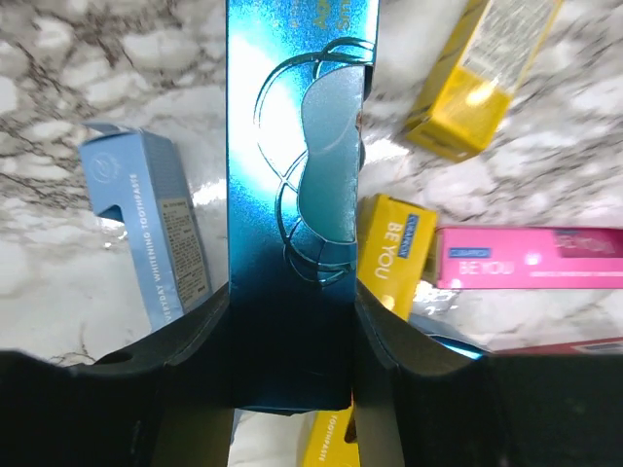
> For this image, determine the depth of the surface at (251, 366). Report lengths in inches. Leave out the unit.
4
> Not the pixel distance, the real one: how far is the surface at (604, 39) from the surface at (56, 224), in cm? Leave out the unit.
34
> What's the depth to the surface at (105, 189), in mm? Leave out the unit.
173
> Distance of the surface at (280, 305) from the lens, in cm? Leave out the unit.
11
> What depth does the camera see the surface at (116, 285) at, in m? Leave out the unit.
0.22
